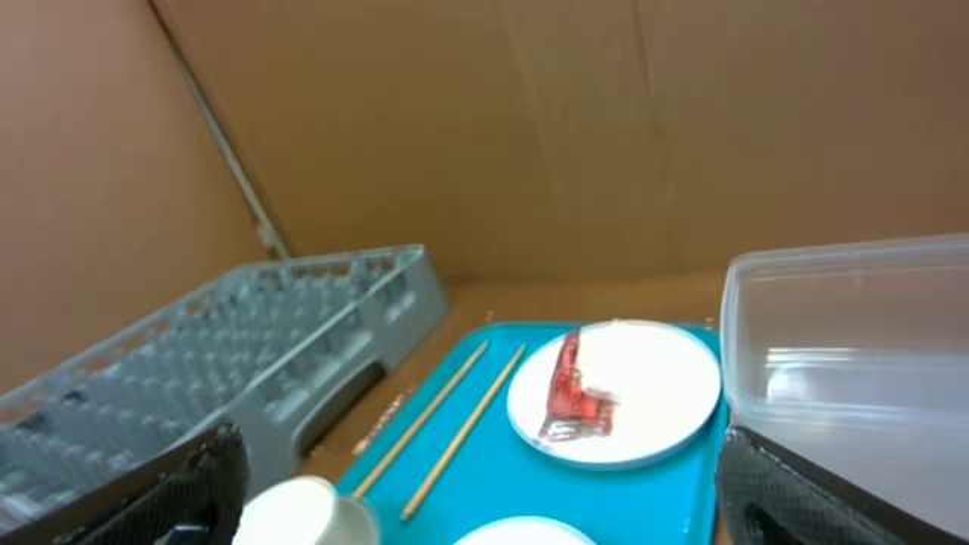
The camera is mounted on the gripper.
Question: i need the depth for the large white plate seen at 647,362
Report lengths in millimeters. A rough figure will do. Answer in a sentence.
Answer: The camera is separated from the large white plate seen at 647,362 by 465 millimetres.

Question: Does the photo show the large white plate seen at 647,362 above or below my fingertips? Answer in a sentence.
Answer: The large white plate seen at 647,362 appears above the fingertips in the photo.

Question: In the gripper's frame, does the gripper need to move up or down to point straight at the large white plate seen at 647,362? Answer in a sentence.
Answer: For pointing at the large white plate seen at 647,362, the required vertical shift in the gripper's own frame is down.

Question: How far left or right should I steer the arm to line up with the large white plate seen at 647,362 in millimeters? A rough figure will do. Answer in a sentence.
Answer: Seen from the wrist camera, the large white plate seen at 647,362 is offset from the fingertips by 156 millimetres right.

